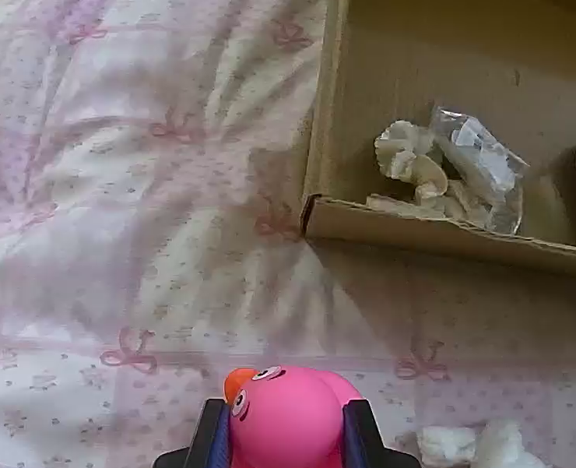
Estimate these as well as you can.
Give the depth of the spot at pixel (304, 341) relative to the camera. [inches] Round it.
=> Around 8 inches.
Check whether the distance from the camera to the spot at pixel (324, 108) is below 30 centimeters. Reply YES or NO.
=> YES
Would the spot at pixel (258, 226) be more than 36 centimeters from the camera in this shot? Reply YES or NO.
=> NO
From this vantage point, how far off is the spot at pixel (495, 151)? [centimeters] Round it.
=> Approximately 23 centimeters.
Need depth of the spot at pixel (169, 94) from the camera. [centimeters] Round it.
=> 25 centimeters or so.
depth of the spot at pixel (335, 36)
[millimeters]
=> Maybe 138 millimeters.
